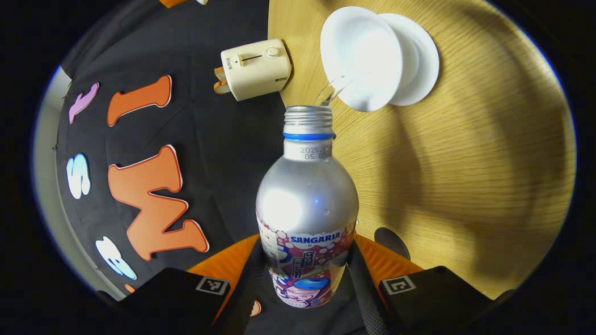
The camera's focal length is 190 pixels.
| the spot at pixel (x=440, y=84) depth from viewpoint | 89 millimeters |
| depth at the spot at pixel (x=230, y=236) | 474 millimeters |
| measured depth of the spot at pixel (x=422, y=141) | 134 millimeters |
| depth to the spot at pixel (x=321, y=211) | 83 millimeters |
